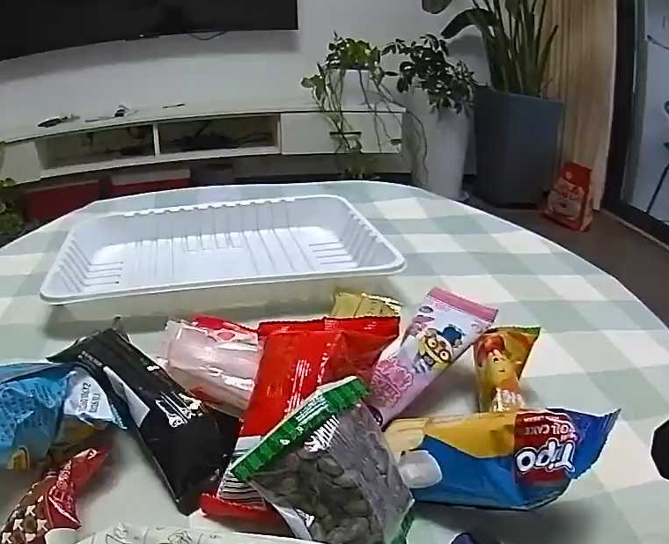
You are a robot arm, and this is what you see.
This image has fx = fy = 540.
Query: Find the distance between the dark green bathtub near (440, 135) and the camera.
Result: Dark green bathtub not visible
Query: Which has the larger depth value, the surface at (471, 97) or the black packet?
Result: The surface at (471, 97)
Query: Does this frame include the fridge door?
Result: No
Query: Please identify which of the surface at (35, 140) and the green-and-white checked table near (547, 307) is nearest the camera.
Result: The green-and-white checked table near (547, 307)
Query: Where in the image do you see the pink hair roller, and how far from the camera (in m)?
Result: Not found
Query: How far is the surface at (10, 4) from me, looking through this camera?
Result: 1.83 meters
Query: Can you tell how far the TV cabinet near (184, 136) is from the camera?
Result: 2.26 meters
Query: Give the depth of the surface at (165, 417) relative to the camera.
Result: 0.26 meters
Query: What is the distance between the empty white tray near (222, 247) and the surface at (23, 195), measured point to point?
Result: 1.99 meters
